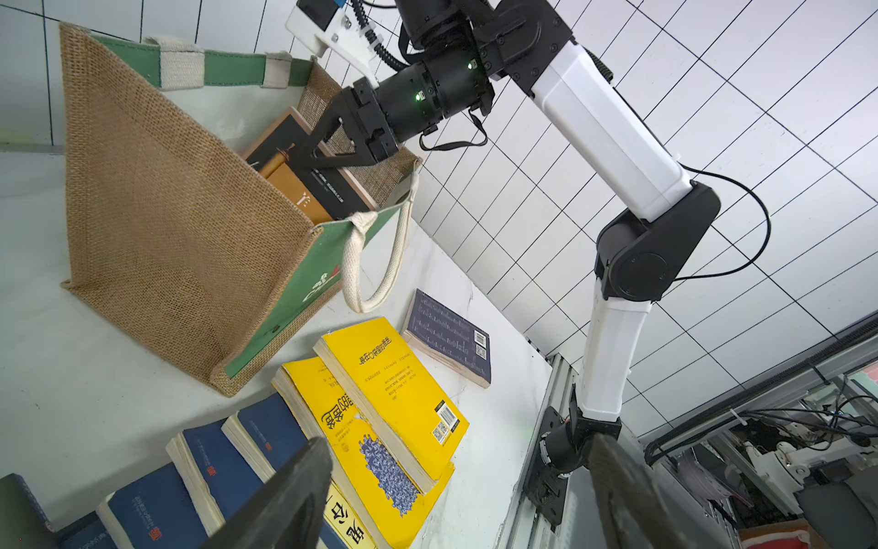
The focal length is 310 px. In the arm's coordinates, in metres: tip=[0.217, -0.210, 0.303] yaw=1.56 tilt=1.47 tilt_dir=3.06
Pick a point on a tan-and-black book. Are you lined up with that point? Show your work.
Tan-and-black book: pixel (305, 191)
Spot straight below the gripper: below the picture
Offset right in the picture ≈ -0.124 m
Offset up in the picture ≈ 0.285 m
Picture right, in the arm's axes = (cos(yaw), sin(yaw)) = (cos(1.56), sin(1.56)) = (0.011, 1.000)
Picture up, in the arm's axes = (-sin(yaw), cos(yaw)) = (-1.000, 0.011)
Move = offset right · picture right + offset up · picture up = -0.124 · (0.011, 1.000) + 0.285 · (-1.000, 0.011) = (-0.286, -0.121) m
Goal = tip + move = (0.217, -0.210) + (-0.286, -0.121) = (-0.069, -0.331) m
Distance to move = √((-0.286)² + (-0.121)²) = 0.311 m
Lined up (within 0.02 m)? 0.311 ≥ 0.02, so no
